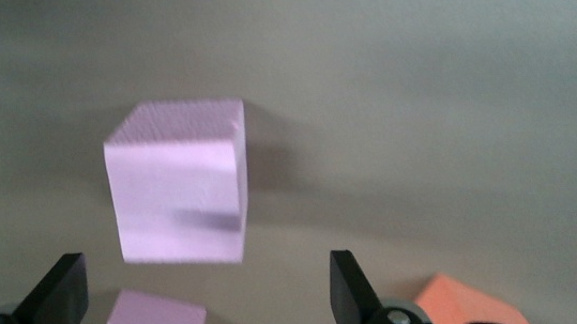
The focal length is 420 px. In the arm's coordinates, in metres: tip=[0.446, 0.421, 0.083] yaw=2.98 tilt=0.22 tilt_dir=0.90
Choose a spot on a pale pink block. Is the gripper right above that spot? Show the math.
Pale pink block: pixel (133, 323)
Spot straight below the gripper: (218, 220)
Offset right in the image ≈ -0.066 m
Offset up in the image ≈ -0.114 m
Image right, in the arm's axes = (cos(yaw), sin(yaw)) = (cos(2.98), sin(2.98)) = (-0.987, 0.161)
Image up, in the arm's axes = (-sin(yaw), cos(yaw)) = (-0.161, -0.987)
Move = offset right * image right + offset up * image up = -0.066 * (-0.987, 0.161) + (-0.114) * (-0.161, -0.987) = (0.083, 0.102) m
Target = tip + move = (0.446, 0.421) + (0.083, 0.102) = (0.529, 0.523) m
Distance to move = sqrt(0.083^2 + 0.102^2) = 0.132 m
Lined up (within 0.02 m)? 0.132 >= 0.02, so no
